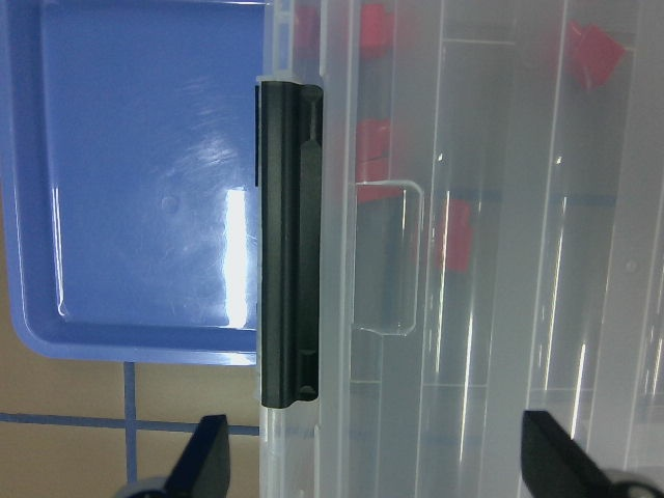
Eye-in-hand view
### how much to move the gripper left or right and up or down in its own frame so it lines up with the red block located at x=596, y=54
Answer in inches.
Shift 7.6 in right and 7.4 in up.

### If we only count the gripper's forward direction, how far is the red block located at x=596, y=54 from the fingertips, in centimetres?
24.7 cm ahead.

